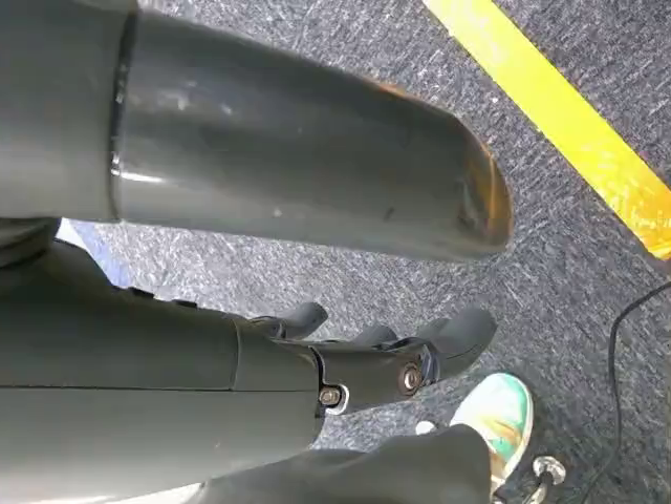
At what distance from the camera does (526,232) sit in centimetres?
60.7

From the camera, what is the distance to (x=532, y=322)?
635mm

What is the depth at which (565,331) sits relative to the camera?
1.997 feet

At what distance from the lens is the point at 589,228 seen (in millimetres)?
556

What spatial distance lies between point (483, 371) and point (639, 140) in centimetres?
39.8

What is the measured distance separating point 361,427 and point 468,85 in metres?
0.655

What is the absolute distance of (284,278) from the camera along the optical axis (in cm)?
90.4

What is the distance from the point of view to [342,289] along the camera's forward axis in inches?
32.61

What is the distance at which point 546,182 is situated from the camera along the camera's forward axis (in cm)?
57.4

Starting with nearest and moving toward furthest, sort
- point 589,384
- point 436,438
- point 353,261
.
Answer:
point 436,438 < point 589,384 < point 353,261

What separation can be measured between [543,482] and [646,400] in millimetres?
201

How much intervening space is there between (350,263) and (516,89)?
1.267 ft

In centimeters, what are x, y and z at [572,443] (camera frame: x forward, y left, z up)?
(64.3, -35.4, -28.5)

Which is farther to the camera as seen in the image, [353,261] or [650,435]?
[353,261]

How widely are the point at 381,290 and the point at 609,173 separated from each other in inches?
15.49

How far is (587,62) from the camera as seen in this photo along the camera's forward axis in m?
0.512

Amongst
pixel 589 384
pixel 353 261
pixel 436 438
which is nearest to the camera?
pixel 436 438

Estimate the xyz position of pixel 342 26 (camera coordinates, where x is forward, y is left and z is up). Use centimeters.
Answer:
(69.1, -1.2, 34.3)

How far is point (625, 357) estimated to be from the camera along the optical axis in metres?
0.570

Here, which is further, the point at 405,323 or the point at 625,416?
the point at 405,323

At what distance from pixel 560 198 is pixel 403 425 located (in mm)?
499

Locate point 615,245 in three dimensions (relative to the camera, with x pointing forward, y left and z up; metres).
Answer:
(0.542, -0.353, 0.009)
